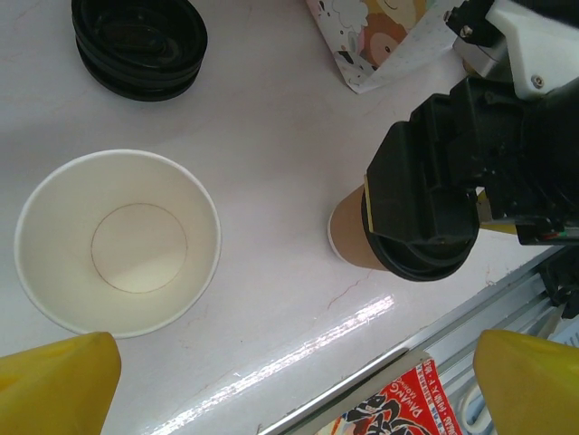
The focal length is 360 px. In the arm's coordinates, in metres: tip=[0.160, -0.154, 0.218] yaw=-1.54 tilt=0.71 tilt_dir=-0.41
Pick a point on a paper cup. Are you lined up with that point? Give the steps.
Paper cup: at (118, 244)
Going straight down, the gripper lands at: (208, 304)
Gap right in the image ≈ -0.066 m
Gap up in the image ≈ 0.044 m
Image right, in the arm's axes = (cos(yaw), sin(yaw)) = (cos(-1.54), sin(-1.54)) = (0.031, -1.000)
Image up, in the arm's axes = (-sin(yaw), cos(yaw)) = (1.000, 0.031)
Move = gap right × image right + gap up × image up = -0.066 × (0.031, -1.000) + 0.044 × (1.000, 0.031) = (0.042, 0.067) m
Goal = tip + move = (0.160, -0.154) + (0.042, 0.067) = (0.202, -0.087) m
Distance to move = √(0.042² + 0.067²) = 0.079 m
Lined up (within 0.02 m)? 0.079 ≥ 0.02, so no
